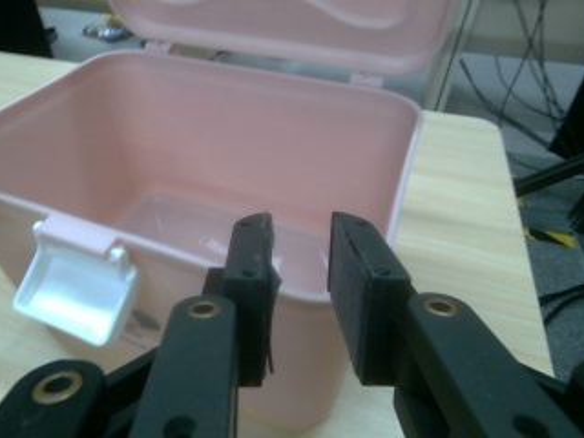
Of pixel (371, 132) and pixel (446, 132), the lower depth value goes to pixel (371, 132).
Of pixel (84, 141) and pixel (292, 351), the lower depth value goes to pixel (292, 351).
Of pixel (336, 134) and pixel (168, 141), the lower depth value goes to pixel (336, 134).
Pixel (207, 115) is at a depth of 284 mm.
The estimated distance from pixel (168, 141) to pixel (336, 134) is 134 mm.
